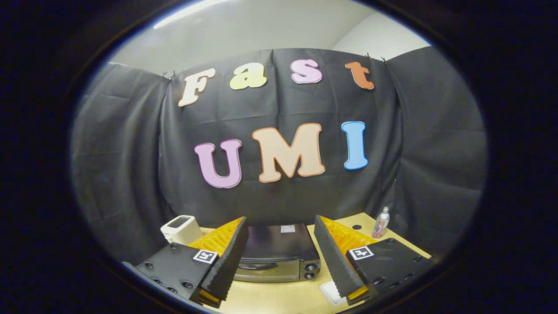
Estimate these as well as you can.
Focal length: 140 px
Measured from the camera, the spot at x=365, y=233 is 55.8 cm away.
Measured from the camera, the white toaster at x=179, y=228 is 43.6 cm away.
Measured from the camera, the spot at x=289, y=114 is 70.5 cm away.
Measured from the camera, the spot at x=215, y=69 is 69.0 cm away.
